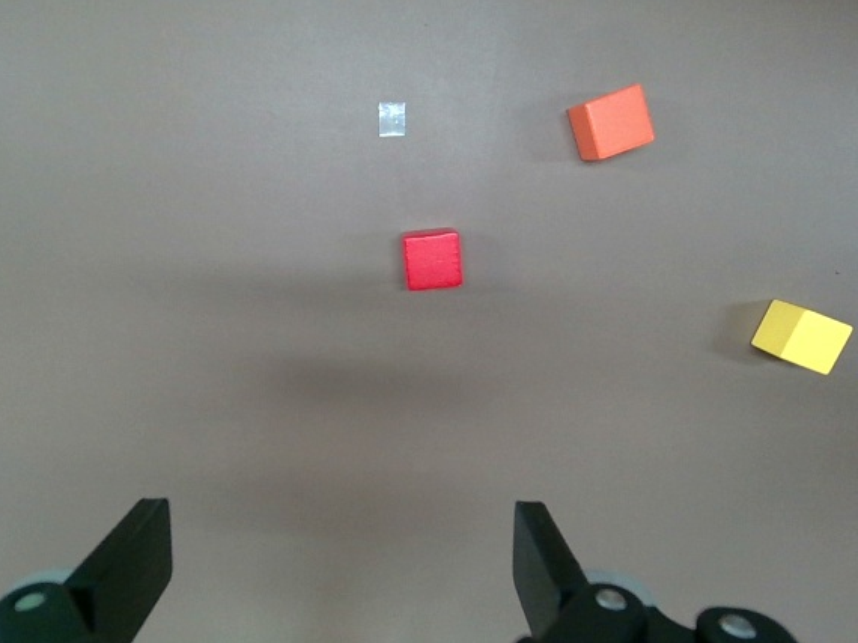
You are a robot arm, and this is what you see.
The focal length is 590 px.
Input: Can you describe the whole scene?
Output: The view looks down on a smooth gray surface with a red block near the middle, an orange block toward the upper right and a yellow block at the right. A small shiny, silvery square lies above and slightly left of the red block. Two black gripper fingers show at the bottom, and soft shadows fall across the surface.
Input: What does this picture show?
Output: Some colored blocks and a small shiny square lie on a plain gray surface, with black gripper fingers reaching in from the bottom edge.
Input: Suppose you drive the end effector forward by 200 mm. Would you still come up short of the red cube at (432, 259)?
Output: yes
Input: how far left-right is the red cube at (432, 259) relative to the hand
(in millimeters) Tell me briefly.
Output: Just about 56 mm to the right.
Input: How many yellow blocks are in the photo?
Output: There is one yellow block.
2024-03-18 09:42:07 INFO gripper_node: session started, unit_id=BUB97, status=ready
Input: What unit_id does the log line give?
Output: The unit_id is BUB97.
